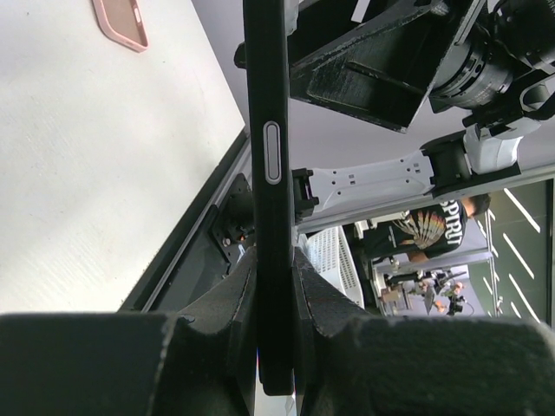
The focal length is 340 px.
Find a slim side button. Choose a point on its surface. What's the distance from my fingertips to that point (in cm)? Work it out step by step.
Where the fingertips would meet: pixel (276, 252), depth ≈ 14.9 cm
Slim side button: pixel (272, 152), depth ≈ 10.7 cm
Forward = object depth − fingertip depth = 10.7 − 14.9 = -4.2 cm
Right of the fingertips ≈ -0.1 cm
Down from the fingertips ≈ -3.6 cm
Distance = √(forward² + right² + down²) = √((-4.2)² + (-0.1)² + (-3.6)²) = 5.5 cm
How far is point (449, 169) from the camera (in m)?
0.522
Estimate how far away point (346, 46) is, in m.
0.174
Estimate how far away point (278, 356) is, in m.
0.118
